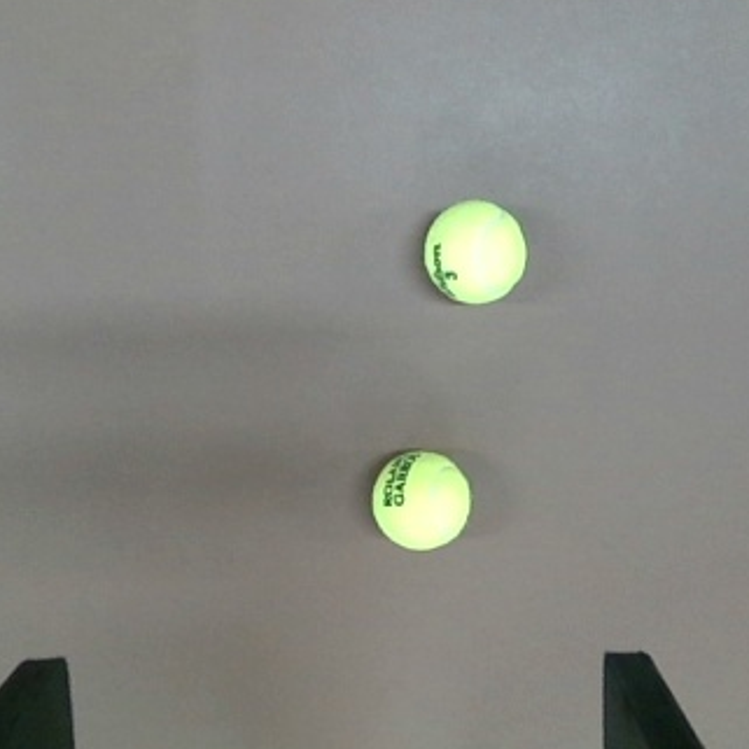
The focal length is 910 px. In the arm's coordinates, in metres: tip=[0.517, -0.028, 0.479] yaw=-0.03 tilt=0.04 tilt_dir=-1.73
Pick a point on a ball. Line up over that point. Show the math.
Ball: at (477, 246)
Spot straight below the gripper: (379, 320)
Error right in the image ~ 0.064 m
Error up in the image ~ 0.055 m
Image right, in the arm's axes = (cos(yaw), sin(yaw)) = (cos(-0.03), sin(-0.03)) = (1.000, -0.030)
Image up, in the arm's axes = (-sin(yaw), cos(yaw)) = (0.030, 1.000)
Move = error right * image right + error up * image up = 0.064 * (1.000, -0.030) + 0.055 * (0.030, 1.000) = (0.066, 0.053) m
Goal = tip + move = (0.517, -0.028) + (0.066, 0.053) = (0.583, 0.025) m
Distance to move = sqrt(0.066**2 + 0.053**2) = 0.085 m
Lined up before the move (within 0.02 m)? 0.085 >= 0.02, so no
